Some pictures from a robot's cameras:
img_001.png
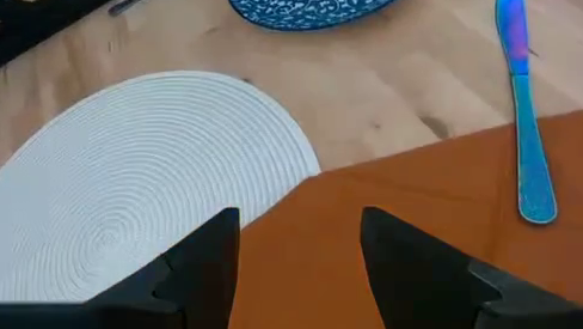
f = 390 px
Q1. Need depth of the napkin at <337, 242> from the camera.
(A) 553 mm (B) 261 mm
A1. (B) 261 mm

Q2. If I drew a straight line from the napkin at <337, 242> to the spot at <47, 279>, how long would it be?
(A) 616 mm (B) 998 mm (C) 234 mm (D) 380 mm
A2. (C) 234 mm

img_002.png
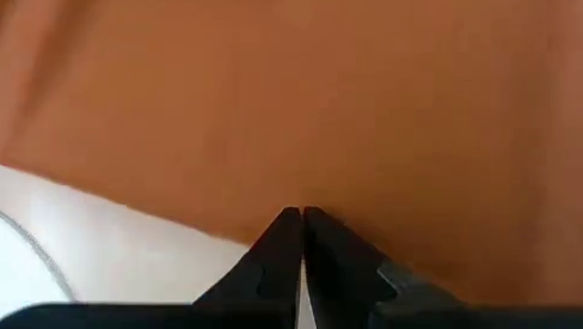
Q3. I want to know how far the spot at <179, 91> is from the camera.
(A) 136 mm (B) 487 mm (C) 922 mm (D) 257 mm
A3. (A) 136 mm

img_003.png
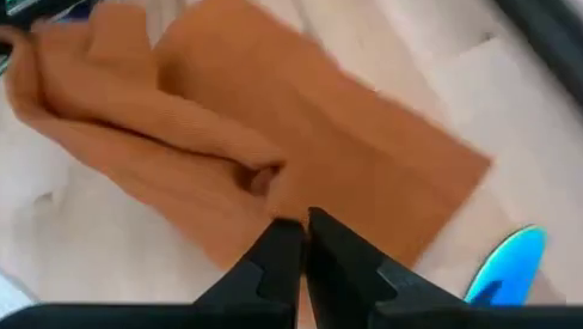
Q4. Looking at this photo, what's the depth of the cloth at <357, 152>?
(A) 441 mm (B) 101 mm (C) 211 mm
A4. (C) 211 mm

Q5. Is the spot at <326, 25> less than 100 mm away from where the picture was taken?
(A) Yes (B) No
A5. (B) No

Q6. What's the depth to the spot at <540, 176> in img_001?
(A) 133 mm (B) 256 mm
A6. (B) 256 mm

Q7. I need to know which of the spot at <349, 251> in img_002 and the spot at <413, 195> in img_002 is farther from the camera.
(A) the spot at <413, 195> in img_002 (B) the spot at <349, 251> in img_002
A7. (A) the spot at <413, 195> in img_002

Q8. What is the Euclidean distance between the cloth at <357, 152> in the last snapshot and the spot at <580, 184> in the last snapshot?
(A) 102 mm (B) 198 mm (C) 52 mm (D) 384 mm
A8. (A) 102 mm

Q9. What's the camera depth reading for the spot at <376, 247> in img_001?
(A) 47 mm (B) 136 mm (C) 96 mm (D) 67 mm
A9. (C) 96 mm

